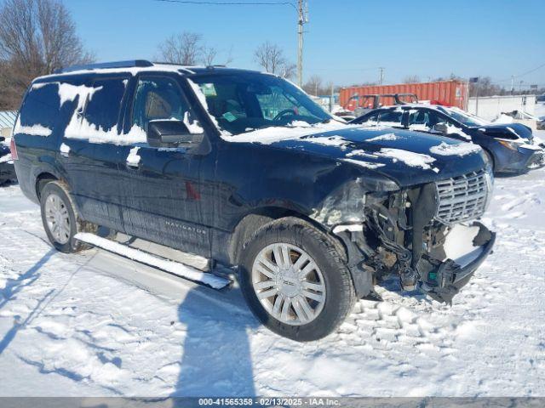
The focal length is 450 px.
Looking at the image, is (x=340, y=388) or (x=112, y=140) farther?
(x=112, y=140)

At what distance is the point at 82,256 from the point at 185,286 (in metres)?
1.71

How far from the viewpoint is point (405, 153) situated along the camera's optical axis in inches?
124

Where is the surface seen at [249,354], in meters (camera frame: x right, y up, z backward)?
(-0.16, -1.04, -3.09)

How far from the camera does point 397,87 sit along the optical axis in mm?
26672

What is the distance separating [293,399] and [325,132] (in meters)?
2.11

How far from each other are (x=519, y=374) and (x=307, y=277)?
1.47 m

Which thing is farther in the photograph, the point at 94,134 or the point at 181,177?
the point at 94,134

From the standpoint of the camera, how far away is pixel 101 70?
477 cm

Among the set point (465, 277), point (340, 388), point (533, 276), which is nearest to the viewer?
point (340, 388)

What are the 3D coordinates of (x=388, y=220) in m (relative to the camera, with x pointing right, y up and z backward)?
(0.77, -0.11, -2.97)

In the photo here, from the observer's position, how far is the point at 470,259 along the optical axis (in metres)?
3.30

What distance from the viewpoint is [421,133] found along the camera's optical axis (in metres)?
3.94

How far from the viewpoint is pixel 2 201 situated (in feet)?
27.9

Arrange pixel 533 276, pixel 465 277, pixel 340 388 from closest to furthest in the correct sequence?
pixel 340 388, pixel 465 277, pixel 533 276

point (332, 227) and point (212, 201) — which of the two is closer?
point (332, 227)

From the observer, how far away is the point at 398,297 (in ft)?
12.9

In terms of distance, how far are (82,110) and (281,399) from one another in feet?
12.1

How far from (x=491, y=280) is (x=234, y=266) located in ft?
8.14

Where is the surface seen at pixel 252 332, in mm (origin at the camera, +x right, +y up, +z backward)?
(-151, -970, -3367)

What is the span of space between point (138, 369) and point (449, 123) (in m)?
8.86

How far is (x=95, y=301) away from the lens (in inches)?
156

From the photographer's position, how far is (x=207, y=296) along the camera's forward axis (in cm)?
403
